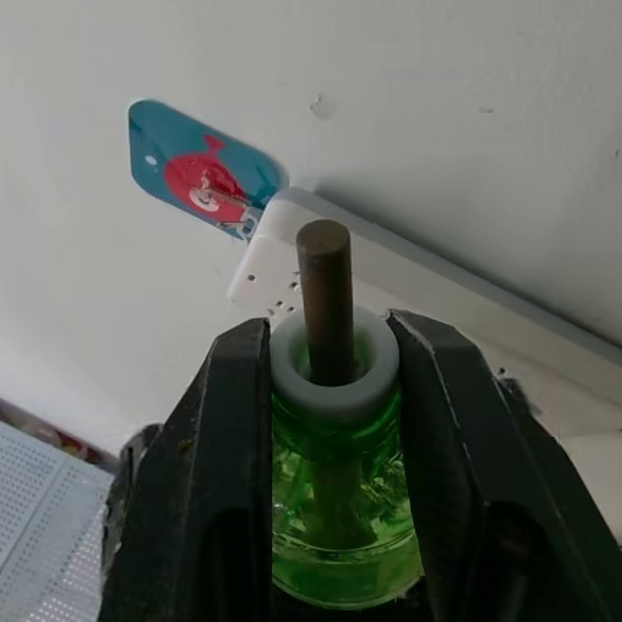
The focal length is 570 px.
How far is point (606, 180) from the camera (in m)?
0.189
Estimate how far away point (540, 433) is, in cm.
6.7
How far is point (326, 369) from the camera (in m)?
0.086
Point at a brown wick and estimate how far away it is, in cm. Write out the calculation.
Location: (321, 284)
Endpoints: (322, 220), (330, 384)
Span in the image = √((330 − 322)² + (384 − 220)²) = 164 px
Actual span ≈ 2.5 cm
Distance = focal length × actual span / span in the image = 570 × 2.5 / 164 = 8.7 cm
